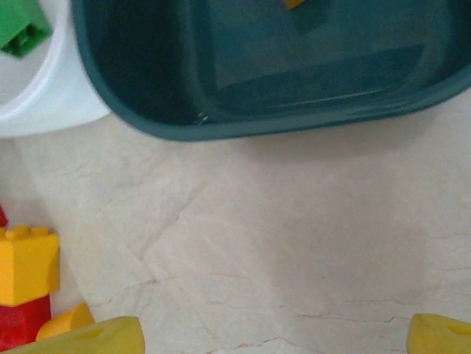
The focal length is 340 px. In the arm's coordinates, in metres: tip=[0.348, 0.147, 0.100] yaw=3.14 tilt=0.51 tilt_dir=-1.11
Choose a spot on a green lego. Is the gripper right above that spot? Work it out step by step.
Green lego: at (26, 27)
Going straight down, the gripper lands at: (313, 270)
Offset right in the picture ≈ -0.172 m
Offset up in the picture ≈ 0.146 m
Picture right, in the arm's axes = (cos(yaw), sin(yaw)) = (cos(3.14), sin(3.14)) = (-1.000, 0.002)
Picture up, in the arm's axes = (-sin(yaw), cos(yaw)) = (-0.002, -1.000)
Move = offset right × picture right + offset up × picture up = -0.172 × (-1.000, 0.002) + 0.146 × (-0.002, -1.000) = (0.172, -0.146) m
Target = tip + move = (0.348, 0.147) + (0.172, -0.146) = (0.520, 0.001) m
Distance to move = √(0.172² + (-0.146)²) = 0.226 m
Lined up (within 0.02 m)? 0.226 ≥ 0.02, so no
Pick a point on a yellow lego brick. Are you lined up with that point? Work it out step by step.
Yellow lego brick: at (29, 250)
Going straight down, the gripper lands at: (313, 270)
Offset right in the picture ≈ -0.170 m
Offset up in the picture ≈ 0.010 m
Picture right, in the arm's axes = (cos(yaw), sin(yaw)) = (cos(3.14), sin(3.14)) = (-1.000, 0.002)
Picture up, in the arm's axes = (-sin(yaw), cos(yaw)) = (-0.002, -1.000)
Move = offset right × picture right + offset up × picture up = -0.170 × (-1.000, 0.002) + 0.010 × (-0.002, -1.000) = (0.170, -0.010) m
Target = tip + move = (0.348, 0.147) + (0.170, -0.010) = (0.518, 0.137) m
Distance to move = √(0.170² + (-0.010)²) = 0.170 m
Lined up (within 0.02 m)? 0.170 ≥ 0.02, so no
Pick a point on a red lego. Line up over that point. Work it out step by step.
Red lego: at (21, 321)
Going straight down, the gripper lands at: (313, 270)
Offset right in the picture ≈ -0.184 m
Offset up in the picture ≈ -0.037 m
Picture right, in the arm's axes = (cos(yaw), sin(yaw)) = (cos(3.14), sin(3.14)) = (-1.000, 0.002)
Picture up, in the arm's axes = (-sin(yaw), cos(yaw)) = (-0.002, -1.000)
Move = offset right × picture right + offset up × picture up = -0.184 × (-1.000, 0.002) + (-0.037) × (-0.002, -1.000) = (0.184, 0.037) m
Target = tip + move = (0.348, 0.147) + (0.184, 0.037) = (0.532, 0.184) m
Distance to move = √(0.184² + 0.037²) = 0.188 m
Lined up before the move (within 0.02 m)? 0.188 ≥ 0.02, so no
